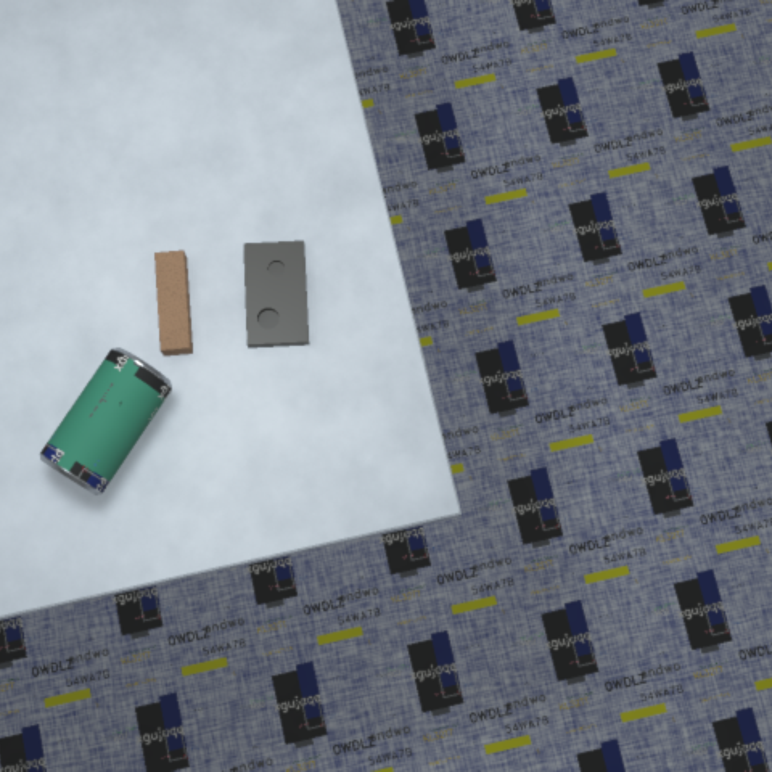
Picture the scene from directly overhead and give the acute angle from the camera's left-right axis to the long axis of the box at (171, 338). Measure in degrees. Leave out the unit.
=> 84
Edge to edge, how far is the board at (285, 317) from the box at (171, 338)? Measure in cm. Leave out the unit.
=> 5
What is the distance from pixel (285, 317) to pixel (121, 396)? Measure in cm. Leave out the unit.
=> 17
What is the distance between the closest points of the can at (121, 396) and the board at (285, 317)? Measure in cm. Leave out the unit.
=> 8
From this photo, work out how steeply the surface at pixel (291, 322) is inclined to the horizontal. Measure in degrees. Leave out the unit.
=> 0
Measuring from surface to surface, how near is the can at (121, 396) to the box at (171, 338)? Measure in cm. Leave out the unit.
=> 2
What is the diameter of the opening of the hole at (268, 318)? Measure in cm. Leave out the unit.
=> 2
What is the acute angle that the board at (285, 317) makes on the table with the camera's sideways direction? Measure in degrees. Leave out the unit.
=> 87
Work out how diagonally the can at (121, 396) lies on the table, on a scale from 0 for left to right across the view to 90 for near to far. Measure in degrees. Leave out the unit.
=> 58
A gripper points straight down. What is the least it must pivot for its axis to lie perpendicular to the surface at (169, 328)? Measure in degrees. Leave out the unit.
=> 0
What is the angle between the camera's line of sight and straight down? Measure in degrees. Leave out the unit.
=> 12
